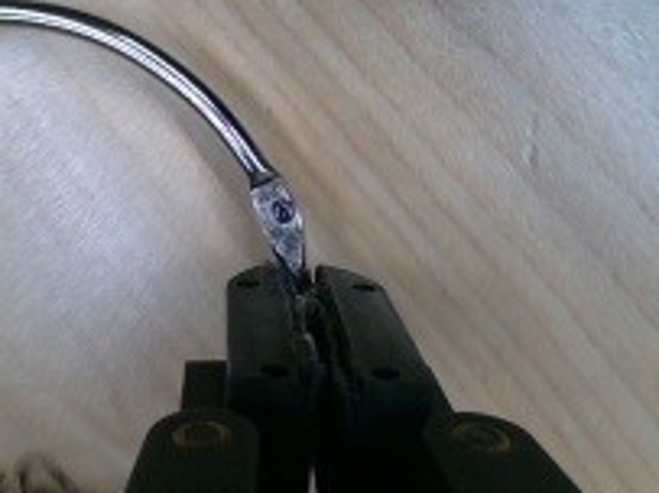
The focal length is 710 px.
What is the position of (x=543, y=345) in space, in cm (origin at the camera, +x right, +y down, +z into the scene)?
(3.5, 1.7, 12.0)

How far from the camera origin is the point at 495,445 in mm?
72

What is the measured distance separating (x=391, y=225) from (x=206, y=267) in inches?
1.17

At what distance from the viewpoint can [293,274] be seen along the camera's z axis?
10.6 cm

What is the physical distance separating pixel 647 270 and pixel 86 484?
0.332ft

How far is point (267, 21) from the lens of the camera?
4.06 inches

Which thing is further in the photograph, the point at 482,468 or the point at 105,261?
the point at 105,261

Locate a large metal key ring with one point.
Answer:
[43,37]

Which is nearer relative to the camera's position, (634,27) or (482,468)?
(482,468)

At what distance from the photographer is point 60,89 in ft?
0.34

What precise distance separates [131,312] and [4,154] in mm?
32

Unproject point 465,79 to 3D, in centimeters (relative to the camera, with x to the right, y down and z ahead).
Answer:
(1.9, -2.4, 10.8)

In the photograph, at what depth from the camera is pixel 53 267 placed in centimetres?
10.9

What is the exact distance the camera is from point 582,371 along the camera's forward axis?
0.401 ft

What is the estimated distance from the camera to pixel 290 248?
0.10 m

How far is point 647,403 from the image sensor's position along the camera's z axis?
0.409ft

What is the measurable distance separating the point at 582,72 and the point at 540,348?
0.143ft
